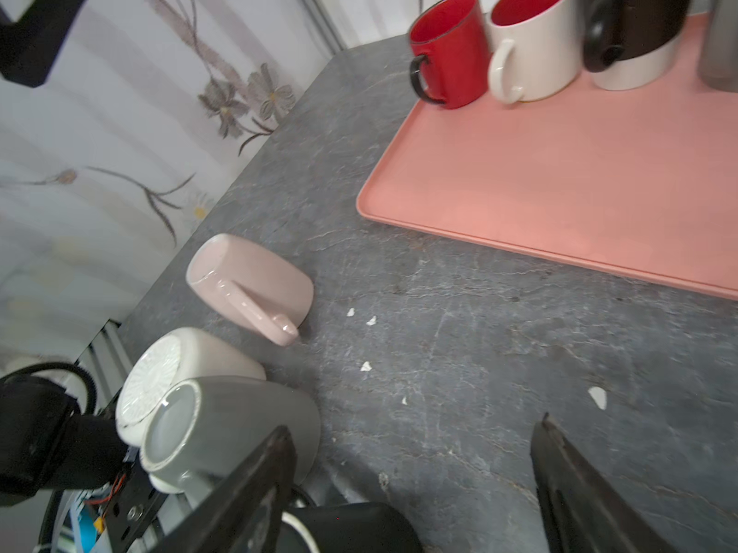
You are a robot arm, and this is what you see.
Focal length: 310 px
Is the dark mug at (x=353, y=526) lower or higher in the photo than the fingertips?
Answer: The dark mug at (x=353, y=526) is lower in the photo.
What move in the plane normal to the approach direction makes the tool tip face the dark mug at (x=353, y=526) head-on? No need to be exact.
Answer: That's 3 cm to the left and 10 cm down.
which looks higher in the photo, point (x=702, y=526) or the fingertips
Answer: The fingertips are higher in the photo.
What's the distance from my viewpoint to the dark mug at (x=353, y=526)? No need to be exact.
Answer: Somewhere near 16 cm.
